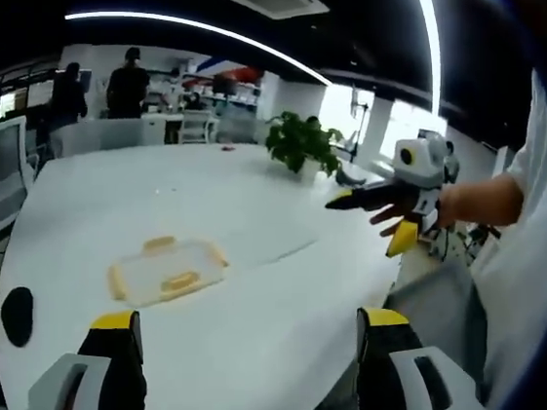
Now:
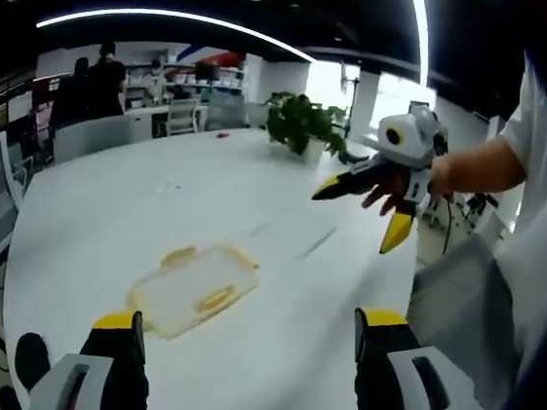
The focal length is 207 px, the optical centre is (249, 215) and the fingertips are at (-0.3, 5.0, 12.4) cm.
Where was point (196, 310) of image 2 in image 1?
[162, 288]
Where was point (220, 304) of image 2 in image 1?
[186, 287]
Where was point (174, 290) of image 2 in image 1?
[149, 271]
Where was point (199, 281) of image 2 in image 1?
[172, 267]
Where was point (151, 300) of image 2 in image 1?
[128, 276]
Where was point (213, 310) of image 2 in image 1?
[178, 291]
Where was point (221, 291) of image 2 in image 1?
[188, 274]
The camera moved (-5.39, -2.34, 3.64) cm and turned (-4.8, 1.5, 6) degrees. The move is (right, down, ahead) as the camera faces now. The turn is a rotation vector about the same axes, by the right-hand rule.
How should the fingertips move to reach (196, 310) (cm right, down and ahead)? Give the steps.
Same point in image 1: (162, 288)
Lens distortion: noticeable, but triangulation still works here
With the camera's turn undone = (162, 288) rotated by (4.8, -1.5, -6) degrees = (165, 278)
Disparity in y = 278 - 310 = -32 px
Pixels from centre = 278 - 215 = 63 px
Depth = (focal length · move down - pixels from centre · move ahead) / disparity = (207 · (-2.34) - 63 · 3.64) / (-32) = (-484.38 - 229.32) / (-32) = -713.7 / (-32) = 22.3 cm
Right of the camera ≈ -6.4 cm
Down from the camera ≈ 11.3 cm
Offset = (right, down, depth) - fingertips = (-6.4, 11.3, 22.3) - (-0.3, 5.0, 12.4) = (-6.1, 6.3, 9.9) cm
Is that point where the fingertips would close? no
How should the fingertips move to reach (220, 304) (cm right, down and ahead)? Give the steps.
Same point in image 1: (186, 287)
Lens distortion: too large to triangulate
Estimated depth ≈ 25.1 cm
Right of the camera ≈ -3.8 cm
Down from the camera ≈ 11.6 cm
Offset = (right, down, depth) - fingertips = (-3.8, 11.6, 25.1) - (-0.3, 5.0, 12.4) = (-3.5, 6.6, 12.7) cm
Is that point where the fingertips would close? no
